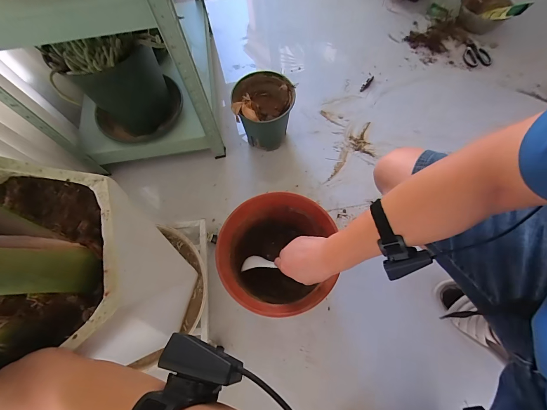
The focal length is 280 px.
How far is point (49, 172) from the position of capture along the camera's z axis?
0.393 metres

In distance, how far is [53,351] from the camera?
292mm

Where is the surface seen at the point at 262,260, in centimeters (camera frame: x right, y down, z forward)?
(-2.6, 12.9, 65.3)

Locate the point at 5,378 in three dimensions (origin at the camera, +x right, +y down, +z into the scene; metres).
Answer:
(-0.254, 0.164, 0.267)

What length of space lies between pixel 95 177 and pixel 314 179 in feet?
2.000

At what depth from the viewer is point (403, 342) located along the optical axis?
0.687 metres

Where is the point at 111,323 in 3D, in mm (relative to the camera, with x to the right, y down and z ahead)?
(-187, 137, 323)

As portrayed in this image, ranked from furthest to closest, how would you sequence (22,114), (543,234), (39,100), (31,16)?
(39,100)
(22,114)
(31,16)
(543,234)

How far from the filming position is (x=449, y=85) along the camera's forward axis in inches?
39.87

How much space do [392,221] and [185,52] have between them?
497 millimetres

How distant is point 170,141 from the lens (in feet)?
2.640

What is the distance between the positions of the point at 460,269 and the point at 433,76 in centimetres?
81.9

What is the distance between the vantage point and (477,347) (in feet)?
2.132

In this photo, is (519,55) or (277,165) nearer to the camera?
(277,165)

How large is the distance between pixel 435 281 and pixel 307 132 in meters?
0.563

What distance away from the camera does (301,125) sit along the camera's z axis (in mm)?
915

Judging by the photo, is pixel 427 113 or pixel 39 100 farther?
pixel 427 113

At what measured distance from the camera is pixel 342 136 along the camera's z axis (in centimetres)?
92.3

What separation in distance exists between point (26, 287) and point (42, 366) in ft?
0.321

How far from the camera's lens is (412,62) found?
105.9 cm

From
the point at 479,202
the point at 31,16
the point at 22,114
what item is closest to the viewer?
the point at 479,202

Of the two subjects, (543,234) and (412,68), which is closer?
(543,234)

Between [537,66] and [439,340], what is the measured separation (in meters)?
1.065
